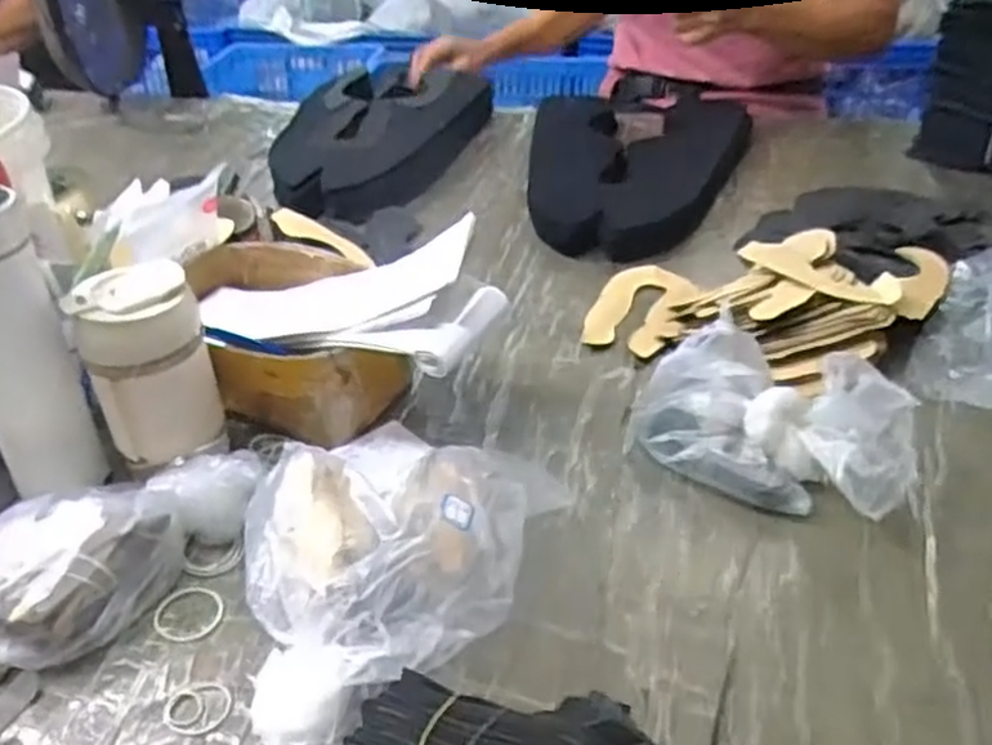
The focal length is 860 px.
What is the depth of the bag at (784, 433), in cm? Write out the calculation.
Endpoints: (647, 381), (917, 475)
Actual size ≈ 19.5 cm
Size in the image = sqrt((917 - 647)^2 + (475 - 381)^2) = 286 px
Distance = focal length * actual size / size in the image = 860 * 19.5 / 286 = 58.6 cm
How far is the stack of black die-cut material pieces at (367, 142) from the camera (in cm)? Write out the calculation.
Endpoints: (272, 179), (493, 91)
Actual size ≈ 29.5 cm
Size in the image = sqrt((493 - 272)^2 + (179 - 91)^2) = 238 px
Distance = focal length * actual size / size in the image = 860 * 29.5 / 238 = 106.6 cm
